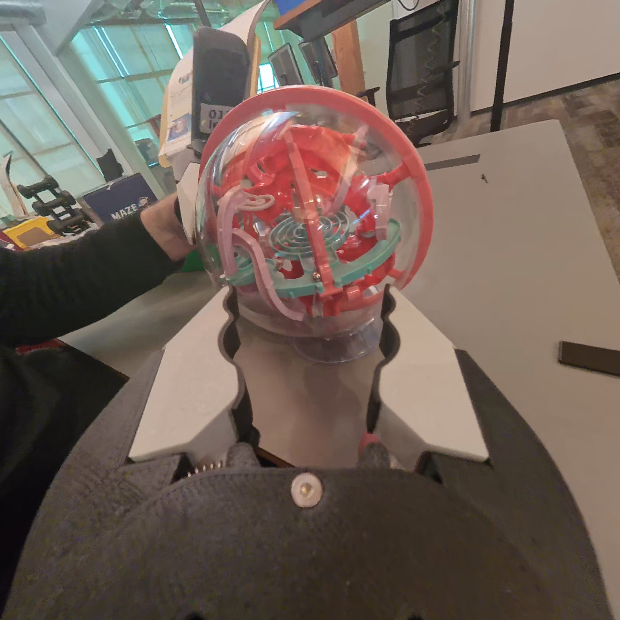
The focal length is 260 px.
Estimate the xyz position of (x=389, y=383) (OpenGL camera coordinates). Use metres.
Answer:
(0.023, -0.022, -0.076)

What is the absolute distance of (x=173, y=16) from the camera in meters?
4.675

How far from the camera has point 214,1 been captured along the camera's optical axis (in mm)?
3642

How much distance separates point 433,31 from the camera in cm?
165.7

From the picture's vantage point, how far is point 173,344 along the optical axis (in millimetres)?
90

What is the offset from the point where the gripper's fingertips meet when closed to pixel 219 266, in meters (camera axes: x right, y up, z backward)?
(-0.056, 0.012, -0.008)

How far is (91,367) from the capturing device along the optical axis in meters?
0.339

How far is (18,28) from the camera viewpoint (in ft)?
11.719

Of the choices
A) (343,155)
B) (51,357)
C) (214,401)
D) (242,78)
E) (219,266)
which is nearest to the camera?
(214,401)

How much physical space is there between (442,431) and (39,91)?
6.590m

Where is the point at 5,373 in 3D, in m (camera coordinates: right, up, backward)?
(-0.289, -0.060, -0.247)

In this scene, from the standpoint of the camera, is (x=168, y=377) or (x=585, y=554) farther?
(x=168, y=377)

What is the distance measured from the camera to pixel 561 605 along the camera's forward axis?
3.9 centimetres

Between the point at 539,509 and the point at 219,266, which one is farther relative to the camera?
the point at 219,266

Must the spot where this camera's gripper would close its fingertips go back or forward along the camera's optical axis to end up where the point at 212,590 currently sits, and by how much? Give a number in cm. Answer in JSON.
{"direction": "back", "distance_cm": 11.4}

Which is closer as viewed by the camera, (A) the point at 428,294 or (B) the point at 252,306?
(B) the point at 252,306

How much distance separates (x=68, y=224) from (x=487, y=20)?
4.628 metres

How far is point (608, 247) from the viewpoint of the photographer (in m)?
1.129

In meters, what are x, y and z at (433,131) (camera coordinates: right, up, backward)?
(0.816, 1.180, -1.723)

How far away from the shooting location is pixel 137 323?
39.8cm

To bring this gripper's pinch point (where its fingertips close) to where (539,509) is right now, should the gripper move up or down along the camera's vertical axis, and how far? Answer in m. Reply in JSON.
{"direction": "down", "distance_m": 0.054}

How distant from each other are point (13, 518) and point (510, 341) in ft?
1.268

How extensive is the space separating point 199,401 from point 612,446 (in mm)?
195

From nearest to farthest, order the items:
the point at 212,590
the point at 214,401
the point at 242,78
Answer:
the point at 212,590 → the point at 214,401 → the point at 242,78

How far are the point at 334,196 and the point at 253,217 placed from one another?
4.5cm

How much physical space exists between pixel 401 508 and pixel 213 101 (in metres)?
0.322

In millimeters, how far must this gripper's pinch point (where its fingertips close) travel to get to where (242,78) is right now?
222
